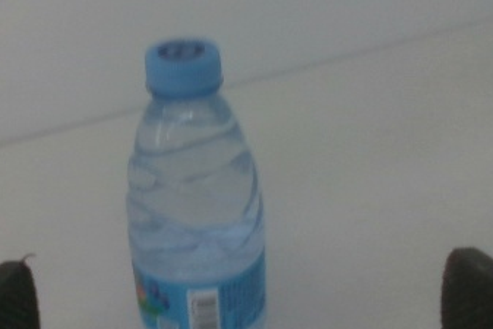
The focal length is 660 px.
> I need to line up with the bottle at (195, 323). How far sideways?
1.4 cm to the left
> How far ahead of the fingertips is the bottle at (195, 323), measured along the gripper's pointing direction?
15.3 cm
